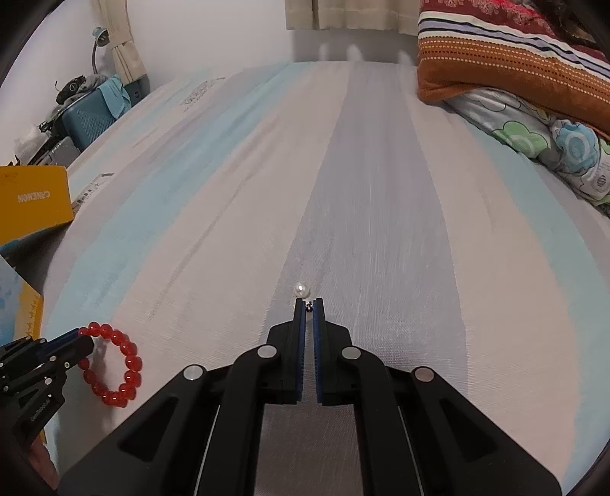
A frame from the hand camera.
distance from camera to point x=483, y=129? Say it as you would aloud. thirty-nine centimetres
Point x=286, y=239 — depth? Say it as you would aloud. twenty-one centimetres
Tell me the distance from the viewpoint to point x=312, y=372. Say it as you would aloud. thirteen centimetres
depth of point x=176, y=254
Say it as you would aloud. twenty-one centimetres
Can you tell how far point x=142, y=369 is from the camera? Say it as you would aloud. thirteen centimetres
